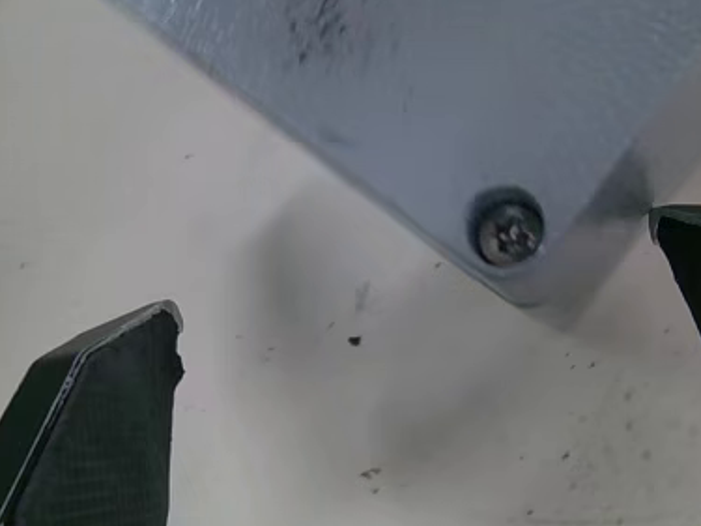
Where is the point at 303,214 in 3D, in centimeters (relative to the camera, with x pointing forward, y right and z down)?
(13.0, -0.8, -0.9)

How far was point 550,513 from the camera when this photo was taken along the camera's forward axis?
4.25 inches

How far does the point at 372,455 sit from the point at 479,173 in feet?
0.201

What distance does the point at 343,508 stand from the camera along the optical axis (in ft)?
0.383

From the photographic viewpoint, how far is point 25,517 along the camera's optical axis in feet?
0.211

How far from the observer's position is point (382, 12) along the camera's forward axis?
7.8 cm

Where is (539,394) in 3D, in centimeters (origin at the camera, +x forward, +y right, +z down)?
(11.1, 2.9, 2.0)

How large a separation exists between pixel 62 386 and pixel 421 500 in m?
0.061

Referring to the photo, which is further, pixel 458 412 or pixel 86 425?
pixel 458 412

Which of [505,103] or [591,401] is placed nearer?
[505,103]

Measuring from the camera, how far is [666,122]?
7.3 cm

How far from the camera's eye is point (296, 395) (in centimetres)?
12.3

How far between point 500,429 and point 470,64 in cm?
6.1

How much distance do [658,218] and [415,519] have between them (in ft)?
0.191

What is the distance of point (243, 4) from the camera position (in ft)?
0.271

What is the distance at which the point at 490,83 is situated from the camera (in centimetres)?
7.3

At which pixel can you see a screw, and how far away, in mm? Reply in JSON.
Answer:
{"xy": [509, 231], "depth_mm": 69}

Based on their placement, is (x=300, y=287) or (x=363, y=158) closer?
(x=363, y=158)
